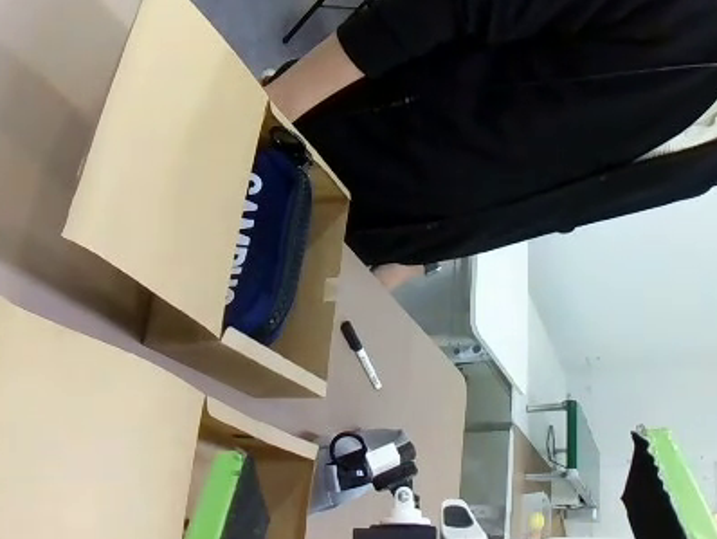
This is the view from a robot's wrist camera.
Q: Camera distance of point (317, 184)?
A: The camera is 72.5 cm from point (317, 184).
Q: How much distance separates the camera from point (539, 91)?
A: About 73.7 cm from the camera.
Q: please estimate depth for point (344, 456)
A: 71.2 cm.
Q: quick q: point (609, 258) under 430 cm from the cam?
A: Yep.
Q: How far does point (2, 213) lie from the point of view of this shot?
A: 42.9 cm.
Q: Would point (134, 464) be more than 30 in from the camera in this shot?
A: Nope.
